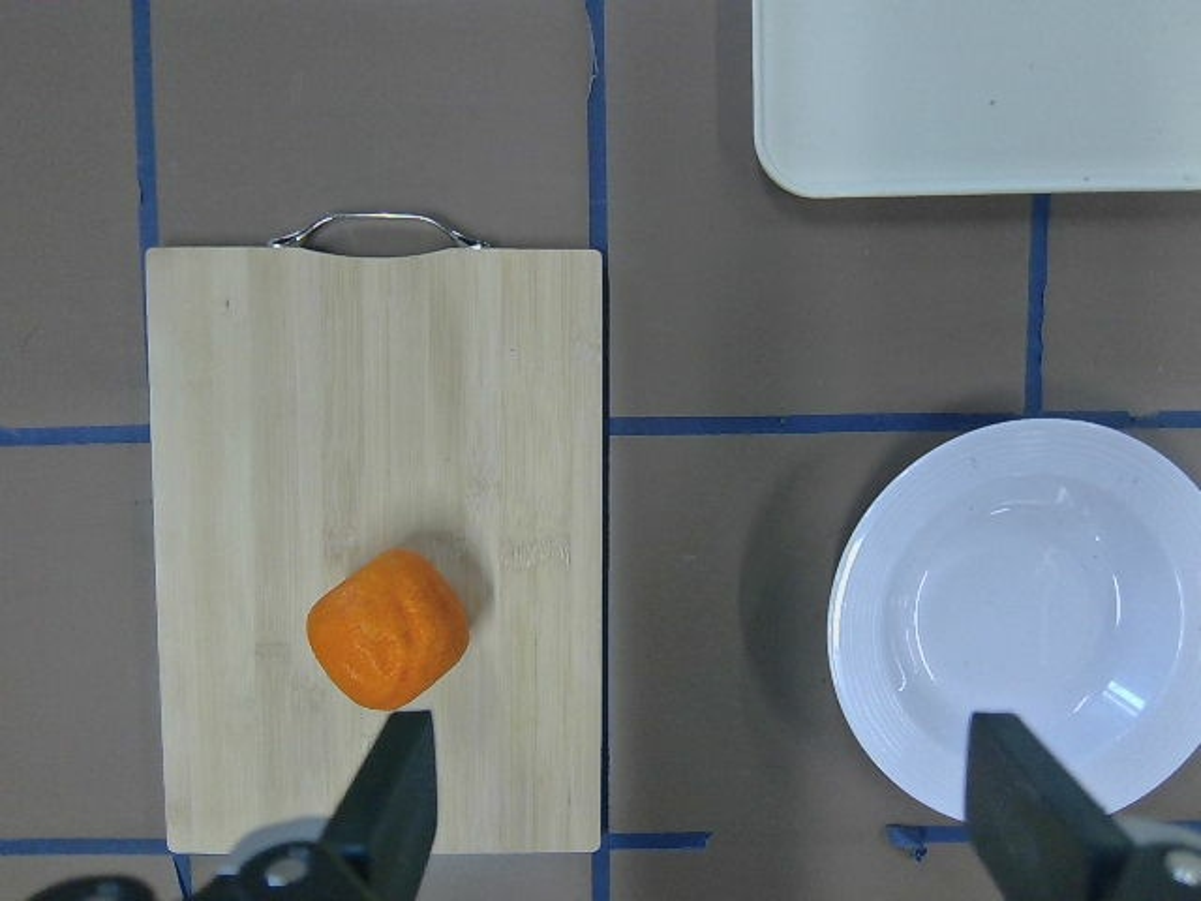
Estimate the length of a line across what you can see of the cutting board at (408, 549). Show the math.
True span: about 24.3 cm
Endpoints: (156, 549), (601, 549)
Span in the image = 601 - 156 = 445 px
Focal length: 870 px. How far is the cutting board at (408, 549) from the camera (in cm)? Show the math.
Depth = focal length * true span / span in the image = 870 * 24.3 / 445 = 47.5 cm
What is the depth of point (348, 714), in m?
0.483
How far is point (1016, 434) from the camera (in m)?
0.454
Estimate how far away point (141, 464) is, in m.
0.477
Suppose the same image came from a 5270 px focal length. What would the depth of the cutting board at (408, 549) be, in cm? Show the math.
Depth = focal length * true span / span in the image = 5270 * 24.3 / 445 = 287.8 cm
